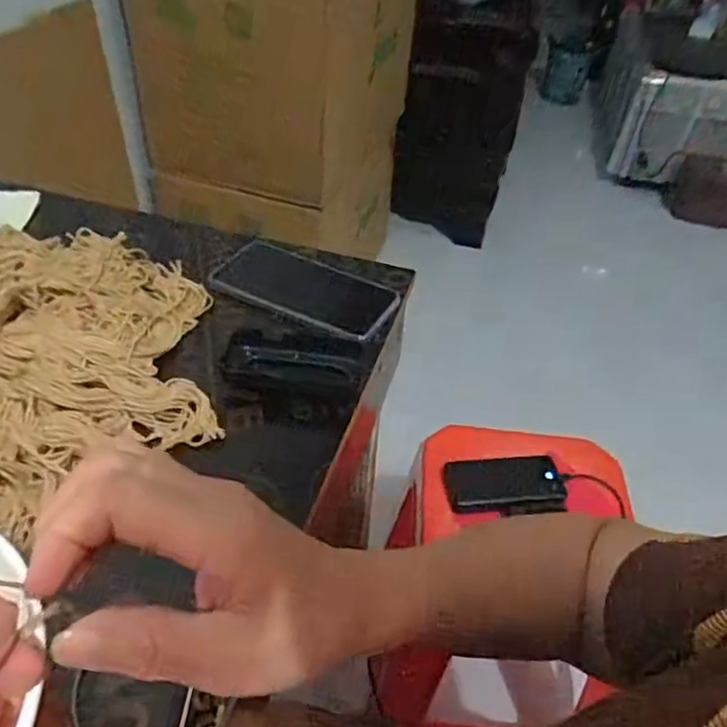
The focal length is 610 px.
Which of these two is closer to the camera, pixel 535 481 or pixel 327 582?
pixel 327 582

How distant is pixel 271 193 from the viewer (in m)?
1.465

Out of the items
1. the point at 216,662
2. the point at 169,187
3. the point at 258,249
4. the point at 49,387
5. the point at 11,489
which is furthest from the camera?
the point at 169,187

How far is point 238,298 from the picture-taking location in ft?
1.840

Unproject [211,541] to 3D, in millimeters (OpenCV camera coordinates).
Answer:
(-52, 61, 209)

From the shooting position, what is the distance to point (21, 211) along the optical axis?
638 millimetres

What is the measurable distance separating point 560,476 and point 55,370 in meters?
0.671

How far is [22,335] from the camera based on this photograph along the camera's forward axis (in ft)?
1.439

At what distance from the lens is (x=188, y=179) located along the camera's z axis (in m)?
1.446

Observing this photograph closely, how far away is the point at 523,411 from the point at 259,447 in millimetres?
715

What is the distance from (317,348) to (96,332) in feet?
0.565

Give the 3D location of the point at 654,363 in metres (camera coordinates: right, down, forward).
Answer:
(0.498, -0.001, 1.044)

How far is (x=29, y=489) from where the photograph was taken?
37.4 centimetres

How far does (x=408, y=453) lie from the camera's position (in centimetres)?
104.6

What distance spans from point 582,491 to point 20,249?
730 millimetres

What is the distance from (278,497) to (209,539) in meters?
0.265

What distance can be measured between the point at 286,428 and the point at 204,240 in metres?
0.253

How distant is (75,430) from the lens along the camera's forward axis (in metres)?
0.413

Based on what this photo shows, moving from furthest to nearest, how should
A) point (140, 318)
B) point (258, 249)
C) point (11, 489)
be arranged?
point (258, 249) > point (140, 318) > point (11, 489)

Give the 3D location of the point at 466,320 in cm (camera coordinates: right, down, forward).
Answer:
(17.6, -7.3, 103.7)

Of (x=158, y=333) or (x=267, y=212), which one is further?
(x=267, y=212)

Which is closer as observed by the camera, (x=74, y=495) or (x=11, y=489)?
(x=74, y=495)

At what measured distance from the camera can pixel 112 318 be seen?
1.610 feet
